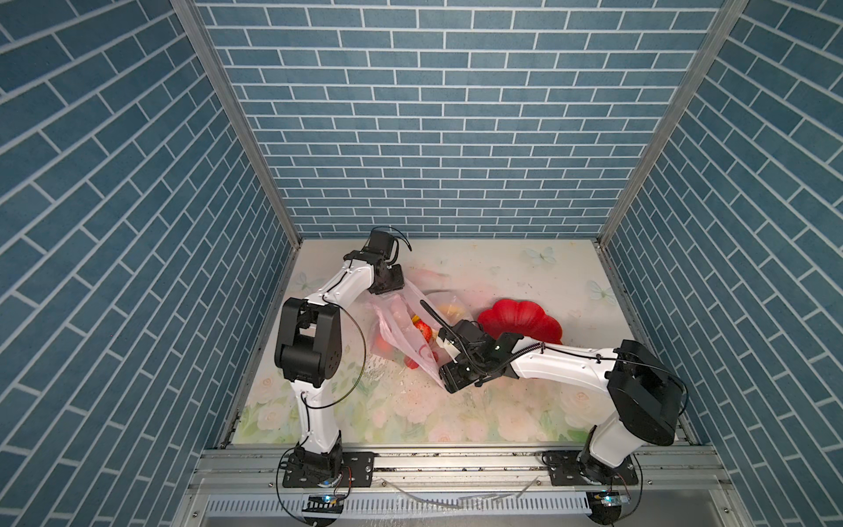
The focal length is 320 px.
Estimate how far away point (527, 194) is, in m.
1.113
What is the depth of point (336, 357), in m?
0.561
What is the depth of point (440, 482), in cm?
74.2
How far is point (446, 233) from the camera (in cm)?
126.0
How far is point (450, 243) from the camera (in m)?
1.233
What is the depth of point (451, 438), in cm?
79.7
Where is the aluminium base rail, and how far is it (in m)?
(409, 487), 0.738 m
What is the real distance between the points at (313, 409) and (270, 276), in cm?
65.7
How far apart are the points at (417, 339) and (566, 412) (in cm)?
43.2
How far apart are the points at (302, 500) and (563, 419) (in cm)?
64.8
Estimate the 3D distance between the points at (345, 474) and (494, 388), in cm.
41.4
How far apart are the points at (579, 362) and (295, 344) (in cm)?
46.5
